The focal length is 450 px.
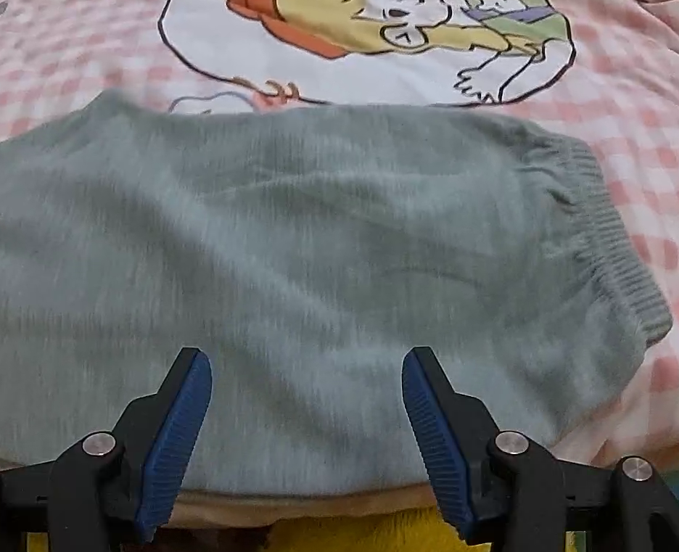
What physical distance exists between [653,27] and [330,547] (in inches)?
18.39

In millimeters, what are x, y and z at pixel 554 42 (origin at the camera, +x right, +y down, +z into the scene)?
(167, -172, 277)

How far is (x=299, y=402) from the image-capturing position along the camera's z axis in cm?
15.8

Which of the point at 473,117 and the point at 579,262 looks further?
the point at 473,117

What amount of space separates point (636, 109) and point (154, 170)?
308 millimetres

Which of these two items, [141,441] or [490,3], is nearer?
[141,441]

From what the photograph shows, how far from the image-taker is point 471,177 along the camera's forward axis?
0.634ft

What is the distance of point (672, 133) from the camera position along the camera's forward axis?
0.776ft

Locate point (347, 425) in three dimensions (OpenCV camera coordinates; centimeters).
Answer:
(0.3, 5.3, 15.4)

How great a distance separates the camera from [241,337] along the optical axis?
166 millimetres

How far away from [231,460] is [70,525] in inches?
4.43

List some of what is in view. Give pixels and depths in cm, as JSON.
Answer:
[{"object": "grey knit pants", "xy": [236, 263], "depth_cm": 17.5}, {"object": "ribbed waistband", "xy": [608, 234], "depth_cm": 17.3}]

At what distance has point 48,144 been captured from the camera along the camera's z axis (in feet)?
0.720

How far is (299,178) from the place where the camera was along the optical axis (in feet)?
0.630

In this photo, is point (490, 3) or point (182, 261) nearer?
point (182, 261)

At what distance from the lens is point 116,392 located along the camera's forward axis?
0.555 ft

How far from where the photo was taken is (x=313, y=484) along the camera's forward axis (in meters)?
0.155

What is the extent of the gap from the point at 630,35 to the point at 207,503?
44.7 centimetres
